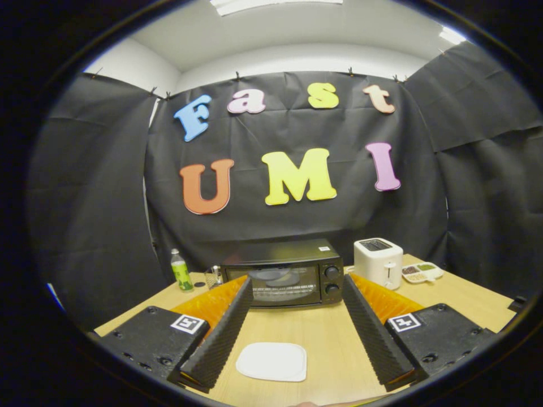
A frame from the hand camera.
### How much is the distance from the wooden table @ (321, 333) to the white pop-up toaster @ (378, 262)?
About 0.277 metres.

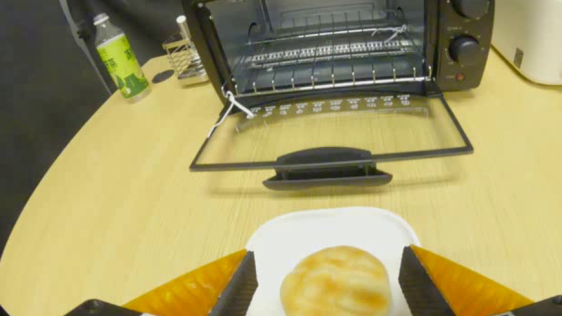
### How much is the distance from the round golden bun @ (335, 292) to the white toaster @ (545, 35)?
About 0.406 metres.

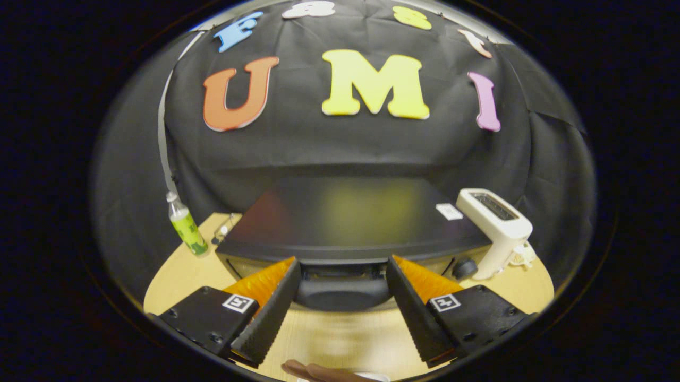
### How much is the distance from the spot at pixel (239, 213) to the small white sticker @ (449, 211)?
About 0.638 metres.

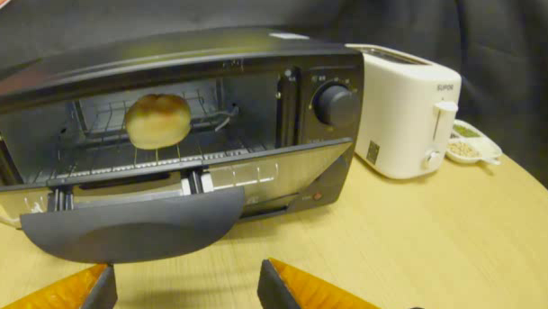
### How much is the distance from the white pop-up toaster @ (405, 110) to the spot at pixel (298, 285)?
About 0.278 metres.

